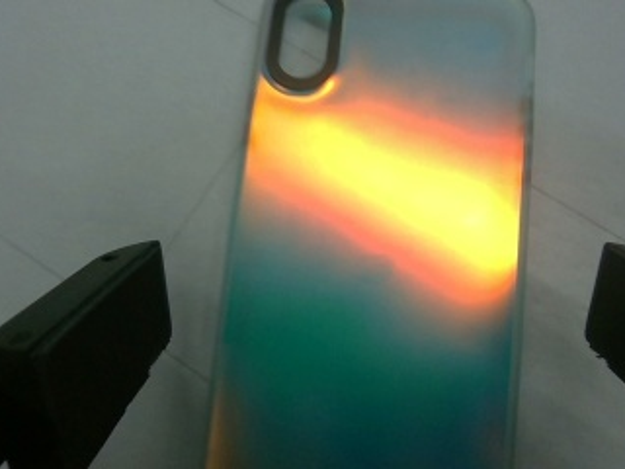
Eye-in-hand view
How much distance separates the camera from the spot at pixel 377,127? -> About 0.121 meters.
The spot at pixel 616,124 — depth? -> About 0.116 meters.
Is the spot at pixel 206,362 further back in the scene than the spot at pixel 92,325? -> Yes.
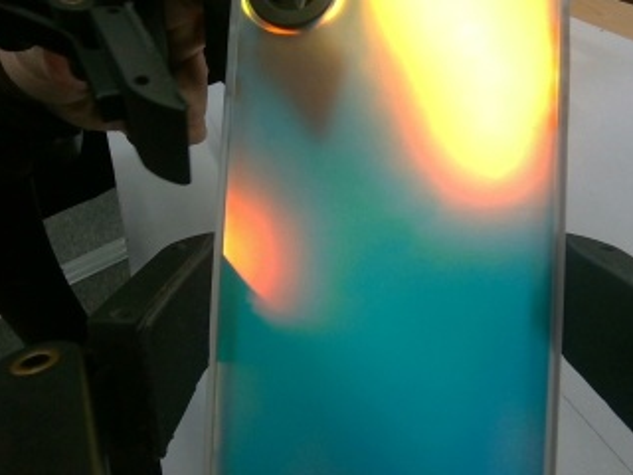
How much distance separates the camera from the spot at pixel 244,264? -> About 0.080 meters.
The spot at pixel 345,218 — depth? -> About 0.081 meters.
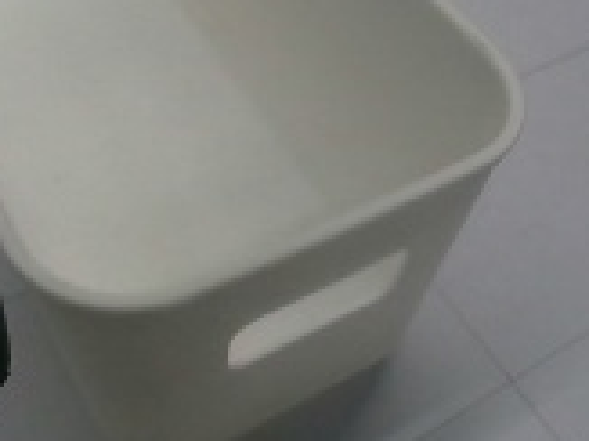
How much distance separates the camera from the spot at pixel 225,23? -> About 0.267 meters.
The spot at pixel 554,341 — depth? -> About 0.226 meters.
